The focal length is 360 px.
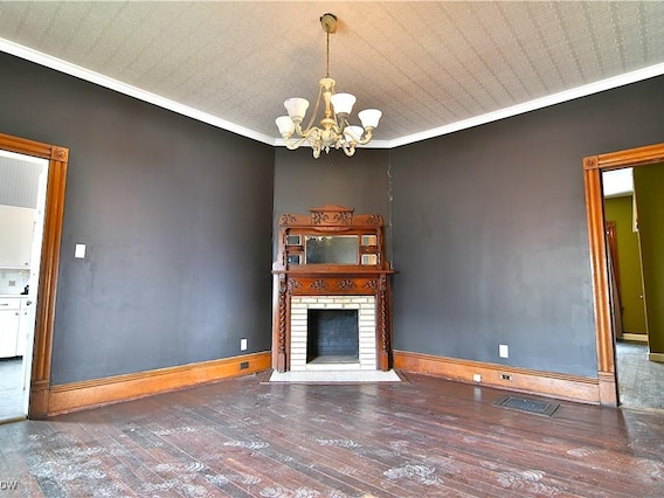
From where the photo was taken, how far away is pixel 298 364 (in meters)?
4.32

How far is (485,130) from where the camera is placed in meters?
4.02

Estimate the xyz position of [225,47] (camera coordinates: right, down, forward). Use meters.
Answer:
(-0.82, -1.54, 2.77)

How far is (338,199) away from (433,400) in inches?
99.3

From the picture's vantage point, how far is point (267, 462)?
2092 millimetres

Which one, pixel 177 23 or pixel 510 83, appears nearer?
pixel 177 23

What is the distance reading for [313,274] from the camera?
4345 mm

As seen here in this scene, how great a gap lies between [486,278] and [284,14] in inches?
122

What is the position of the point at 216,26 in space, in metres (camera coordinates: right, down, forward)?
(-0.81, -1.56, 2.54)

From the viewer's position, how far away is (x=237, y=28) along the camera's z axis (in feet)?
8.42

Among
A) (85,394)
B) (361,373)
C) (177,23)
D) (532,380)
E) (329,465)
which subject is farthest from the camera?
(361,373)

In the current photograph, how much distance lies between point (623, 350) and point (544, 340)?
3.53 metres

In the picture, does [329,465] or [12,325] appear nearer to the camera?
[329,465]

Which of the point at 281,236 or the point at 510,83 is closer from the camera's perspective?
the point at 510,83

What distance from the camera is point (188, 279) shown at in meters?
3.74

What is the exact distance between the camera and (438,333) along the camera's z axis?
4173 millimetres

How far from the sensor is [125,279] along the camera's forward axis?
3270mm

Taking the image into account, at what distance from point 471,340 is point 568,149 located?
6.95 ft

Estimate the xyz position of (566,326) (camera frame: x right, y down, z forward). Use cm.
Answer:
(216, 72, 340)

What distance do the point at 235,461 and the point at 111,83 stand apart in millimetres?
3265

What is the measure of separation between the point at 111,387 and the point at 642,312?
8395 mm

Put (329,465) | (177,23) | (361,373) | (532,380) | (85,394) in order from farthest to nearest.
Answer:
(361,373) > (532,380) > (85,394) > (177,23) > (329,465)

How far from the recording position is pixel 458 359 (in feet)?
13.1
